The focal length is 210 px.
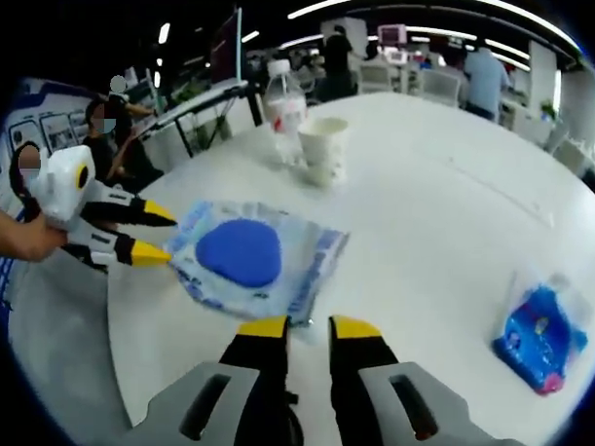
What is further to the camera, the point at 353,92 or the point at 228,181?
the point at 353,92

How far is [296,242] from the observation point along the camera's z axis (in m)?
0.209

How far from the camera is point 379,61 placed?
191.9 centimetres

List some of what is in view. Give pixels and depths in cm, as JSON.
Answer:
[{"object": "pack", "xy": [252, 261], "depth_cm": 19.6}]

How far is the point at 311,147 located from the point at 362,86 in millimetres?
2902

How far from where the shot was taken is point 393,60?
7.273 feet

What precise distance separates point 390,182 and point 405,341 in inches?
8.26

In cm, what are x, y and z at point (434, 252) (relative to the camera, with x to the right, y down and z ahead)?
(13.8, 3.0, 17.3)

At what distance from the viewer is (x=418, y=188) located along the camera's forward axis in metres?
0.246

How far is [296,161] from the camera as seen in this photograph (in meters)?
0.332

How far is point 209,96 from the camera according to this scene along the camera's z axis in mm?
449

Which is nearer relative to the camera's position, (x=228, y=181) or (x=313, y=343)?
(x=313, y=343)

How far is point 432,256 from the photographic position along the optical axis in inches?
6.72

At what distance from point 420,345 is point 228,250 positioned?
0.203 metres

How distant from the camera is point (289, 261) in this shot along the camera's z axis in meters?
0.195

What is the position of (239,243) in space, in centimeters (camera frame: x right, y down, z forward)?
(-6.2, 2.2, 21.4)

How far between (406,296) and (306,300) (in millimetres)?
86

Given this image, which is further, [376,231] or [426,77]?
[426,77]
